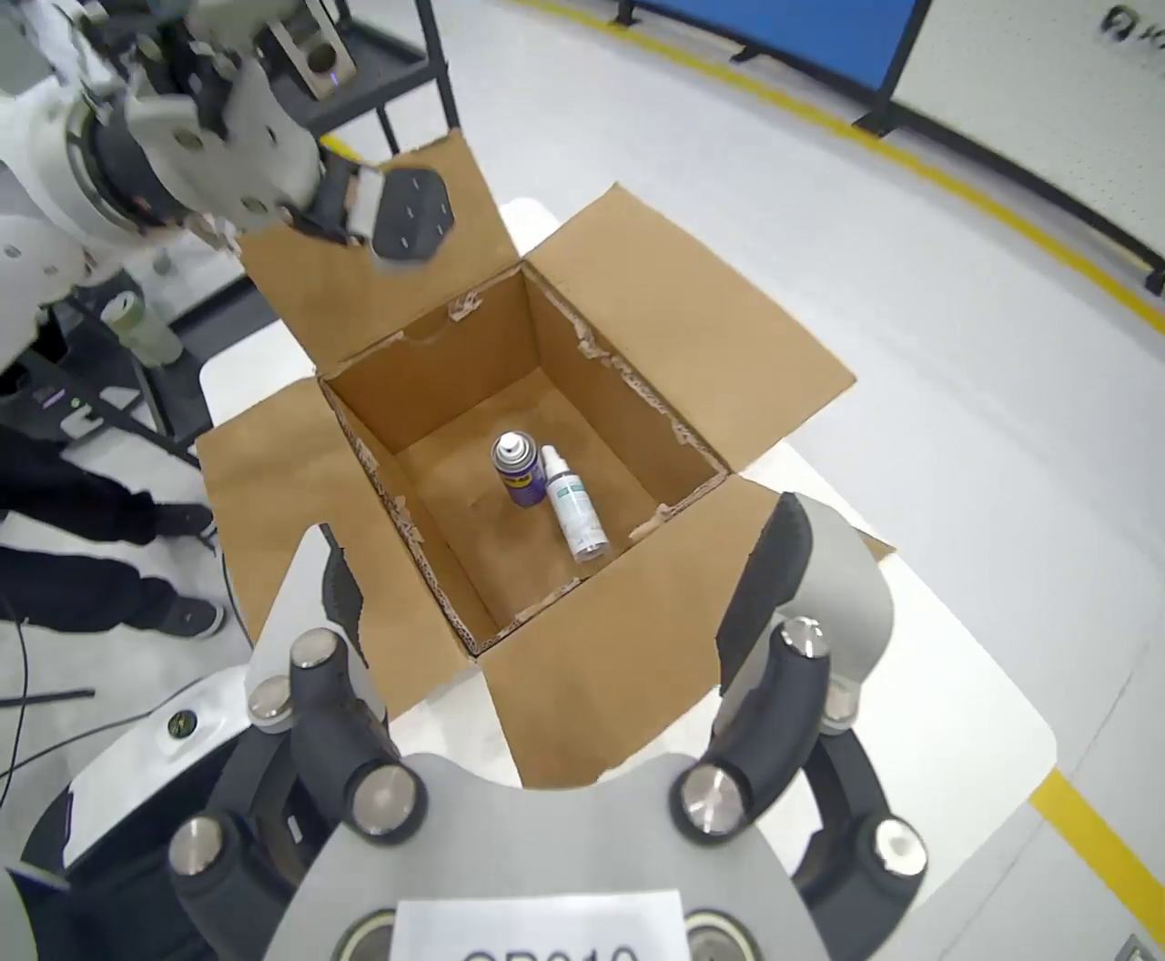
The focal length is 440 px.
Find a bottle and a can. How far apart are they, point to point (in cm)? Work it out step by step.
Bottle: pixel (572, 505), depth: about 45.5 cm
Can: pixel (516, 469), depth: about 41.3 cm
Difference in the image plane: about 6.4 cm
Depth difference = 45.5 - 41.3 = 4.2 cm
Distance = sqrt(difference in the image plane^2 + depth difference^2) = sqrt(6.4^2 + 4.2^2) = 7.7 cm
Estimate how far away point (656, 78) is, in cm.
198.2
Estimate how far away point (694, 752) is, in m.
0.397
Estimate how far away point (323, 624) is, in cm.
8.5
